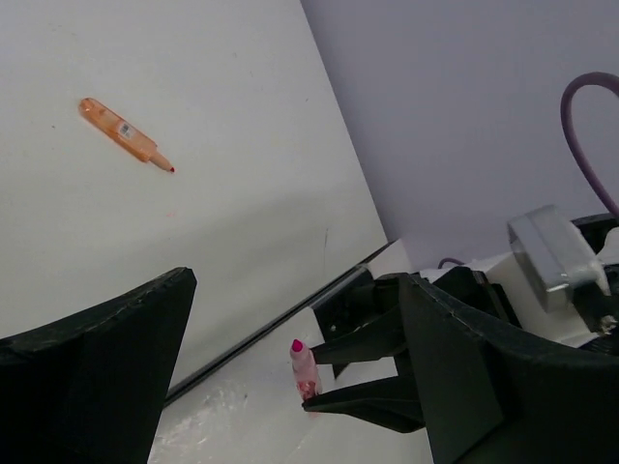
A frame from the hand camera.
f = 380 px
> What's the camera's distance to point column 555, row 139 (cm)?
~67.1 centimeters.
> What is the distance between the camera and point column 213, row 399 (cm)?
~41.0 centimeters.
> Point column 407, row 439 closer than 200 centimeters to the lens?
Yep.
